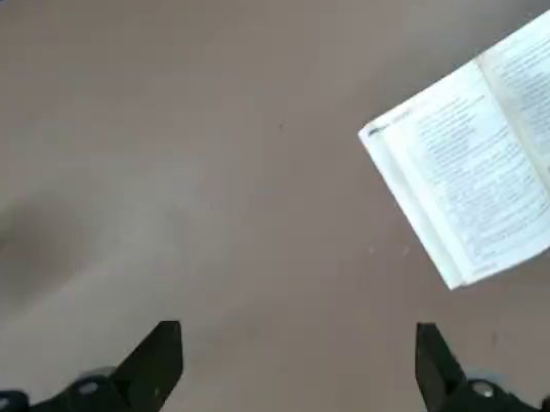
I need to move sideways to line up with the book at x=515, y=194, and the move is 23.0 cm to the right.
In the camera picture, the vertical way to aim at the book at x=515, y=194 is up.
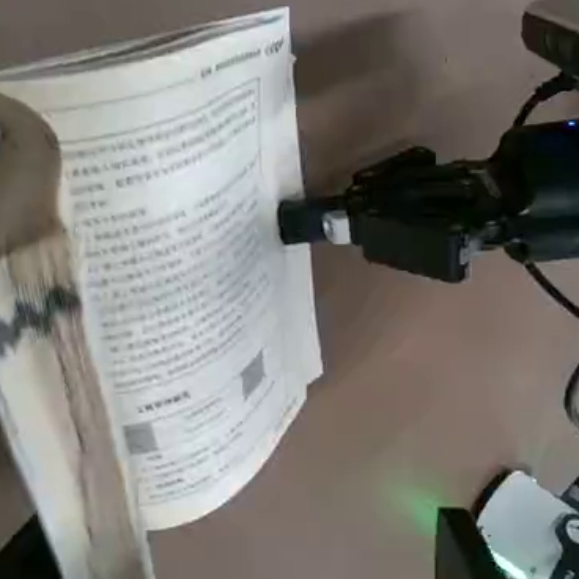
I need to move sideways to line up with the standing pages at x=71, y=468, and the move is 2.9 cm to the left.
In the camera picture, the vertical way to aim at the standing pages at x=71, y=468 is up.
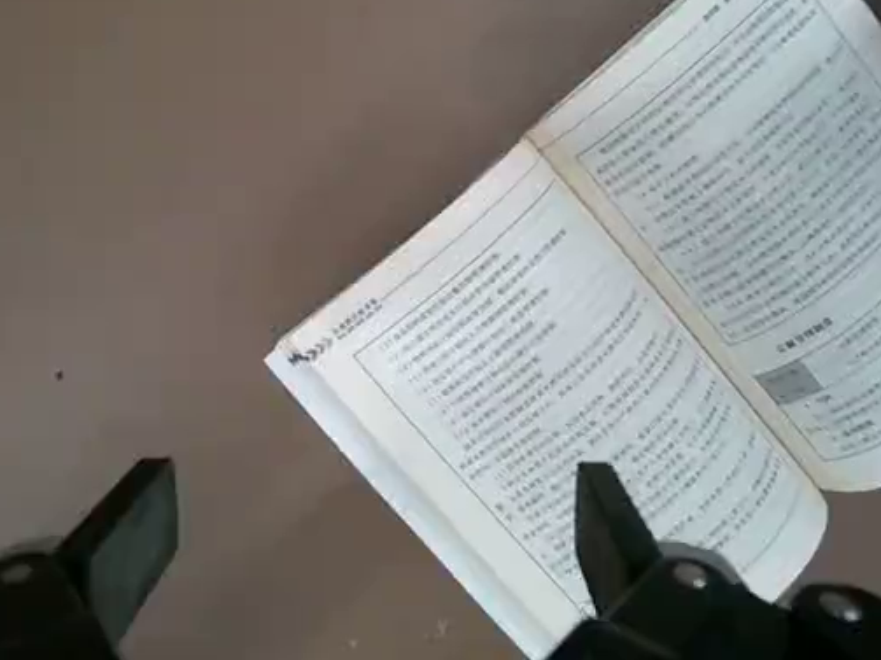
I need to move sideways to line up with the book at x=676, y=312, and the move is 12.9 cm to the right.
